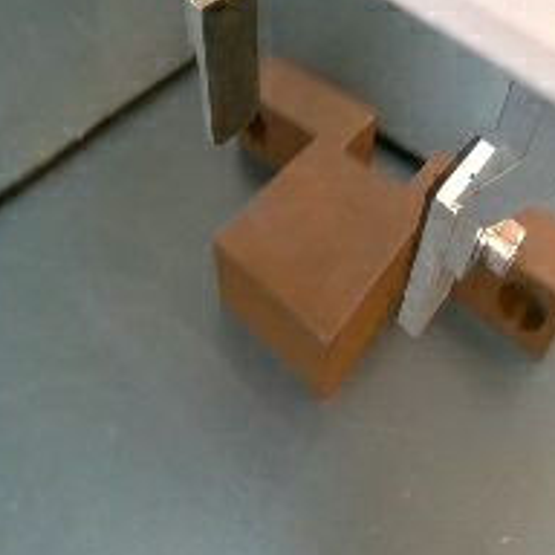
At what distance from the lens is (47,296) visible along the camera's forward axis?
21.0cm

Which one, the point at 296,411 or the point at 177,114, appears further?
the point at 177,114

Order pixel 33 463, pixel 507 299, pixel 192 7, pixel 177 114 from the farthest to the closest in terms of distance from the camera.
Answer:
pixel 177 114
pixel 507 299
pixel 33 463
pixel 192 7

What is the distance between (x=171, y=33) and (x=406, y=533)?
263mm

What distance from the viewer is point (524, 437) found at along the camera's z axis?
0.167m

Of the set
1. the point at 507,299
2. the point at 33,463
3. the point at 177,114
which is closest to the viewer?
the point at 33,463

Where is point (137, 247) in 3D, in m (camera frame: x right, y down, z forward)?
(-0.069, -0.011, 0.225)

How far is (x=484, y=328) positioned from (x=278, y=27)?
193 millimetres

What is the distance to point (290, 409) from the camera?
0.177m

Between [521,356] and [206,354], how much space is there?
132mm

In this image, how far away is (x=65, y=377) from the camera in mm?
187

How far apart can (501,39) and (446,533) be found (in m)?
0.127

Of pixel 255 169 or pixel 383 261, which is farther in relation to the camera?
pixel 255 169

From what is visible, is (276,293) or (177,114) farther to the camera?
(177,114)

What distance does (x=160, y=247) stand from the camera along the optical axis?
22.5 cm

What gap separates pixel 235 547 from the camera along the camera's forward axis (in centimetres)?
15.0

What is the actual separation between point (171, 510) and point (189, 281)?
0.267 feet

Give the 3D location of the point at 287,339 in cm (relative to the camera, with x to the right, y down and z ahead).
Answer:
(0.4, 1.8, 17.6)

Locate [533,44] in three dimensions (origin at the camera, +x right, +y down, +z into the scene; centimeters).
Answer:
(3.6, -2.5, 6.3)

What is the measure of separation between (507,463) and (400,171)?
132mm

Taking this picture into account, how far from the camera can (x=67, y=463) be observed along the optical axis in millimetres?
167

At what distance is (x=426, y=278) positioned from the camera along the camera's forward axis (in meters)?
0.127

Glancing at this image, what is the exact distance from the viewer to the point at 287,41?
29.3 cm
